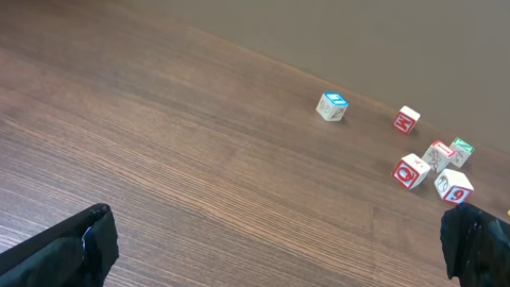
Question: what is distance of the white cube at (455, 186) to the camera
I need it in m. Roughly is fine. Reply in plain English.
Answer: The white cube at (455, 186) lies at roughly 0.42 metres from the camera.

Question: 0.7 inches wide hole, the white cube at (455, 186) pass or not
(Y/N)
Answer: N

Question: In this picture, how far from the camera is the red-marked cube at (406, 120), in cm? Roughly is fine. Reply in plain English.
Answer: The red-marked cube at (406, 120) appears at a camera distance of 55 centimetres.

